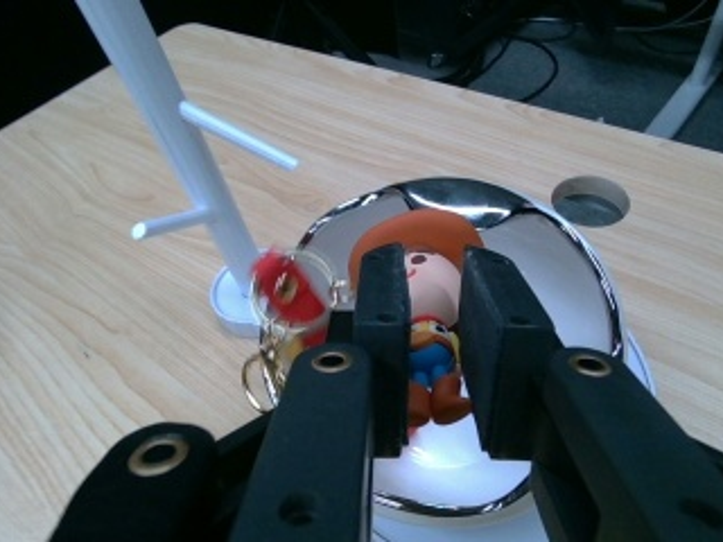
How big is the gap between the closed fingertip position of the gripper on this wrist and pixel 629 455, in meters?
0.062

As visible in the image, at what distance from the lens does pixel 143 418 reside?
0.278m

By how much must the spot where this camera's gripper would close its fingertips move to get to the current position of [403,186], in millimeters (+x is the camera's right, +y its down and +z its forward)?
(0, -41, 73)

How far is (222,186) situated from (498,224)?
0.140 metres

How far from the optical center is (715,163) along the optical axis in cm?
31.9

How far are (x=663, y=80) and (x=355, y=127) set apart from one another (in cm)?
141.8

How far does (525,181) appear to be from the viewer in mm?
341

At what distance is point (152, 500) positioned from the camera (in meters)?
0.054

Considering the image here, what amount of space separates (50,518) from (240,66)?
0.433 meters

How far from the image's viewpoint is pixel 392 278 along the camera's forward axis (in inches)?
3.73

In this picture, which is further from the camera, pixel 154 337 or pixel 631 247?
pixel 154 337

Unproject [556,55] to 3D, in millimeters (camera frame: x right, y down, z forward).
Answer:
(649, -716, 1584)

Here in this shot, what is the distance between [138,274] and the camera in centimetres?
35.1

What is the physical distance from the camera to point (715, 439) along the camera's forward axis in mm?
215

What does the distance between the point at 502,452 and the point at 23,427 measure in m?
0.305

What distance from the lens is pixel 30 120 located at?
0.525 meters

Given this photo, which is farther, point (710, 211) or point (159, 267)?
point (159, 267)

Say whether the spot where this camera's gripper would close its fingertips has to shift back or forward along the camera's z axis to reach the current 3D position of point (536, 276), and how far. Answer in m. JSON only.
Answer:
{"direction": "forward", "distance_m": 0.071}

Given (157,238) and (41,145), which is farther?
(41,145)

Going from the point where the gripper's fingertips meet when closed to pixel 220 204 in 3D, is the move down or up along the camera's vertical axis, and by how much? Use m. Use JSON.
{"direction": "up", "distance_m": 0.041}

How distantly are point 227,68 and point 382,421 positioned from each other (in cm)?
52.3

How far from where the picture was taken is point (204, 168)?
0.232 metres

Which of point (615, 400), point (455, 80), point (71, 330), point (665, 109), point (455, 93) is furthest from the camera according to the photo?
point (455, 80)

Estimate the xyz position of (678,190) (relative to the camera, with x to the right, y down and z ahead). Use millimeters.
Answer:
(210, -53, 310)

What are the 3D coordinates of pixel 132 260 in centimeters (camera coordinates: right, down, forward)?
(-16.4, -0.7, 36.2)

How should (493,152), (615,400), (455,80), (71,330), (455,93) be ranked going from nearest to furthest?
(615,400) < (71,330) < (493,152) < (455,93) < (455,80)

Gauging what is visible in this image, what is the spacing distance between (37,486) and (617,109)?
5.053ft
